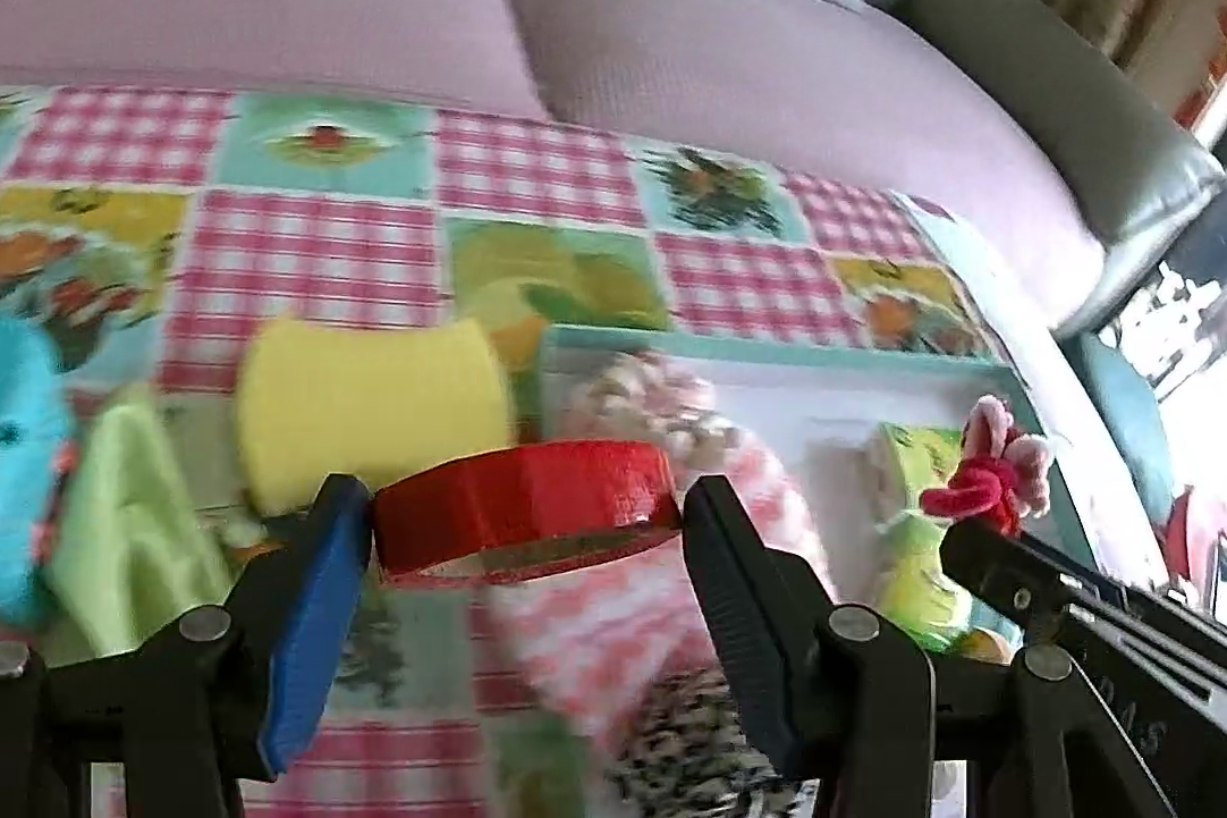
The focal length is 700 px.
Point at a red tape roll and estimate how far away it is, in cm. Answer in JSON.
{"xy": [521, 513], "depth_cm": 10.0}
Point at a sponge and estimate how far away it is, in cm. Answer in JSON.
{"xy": [326, 401], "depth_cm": 23.7}
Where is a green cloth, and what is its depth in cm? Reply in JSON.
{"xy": [136, 559], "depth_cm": 18.6}
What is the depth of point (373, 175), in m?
0.366
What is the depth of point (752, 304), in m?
0.374
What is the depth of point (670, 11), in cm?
64.3
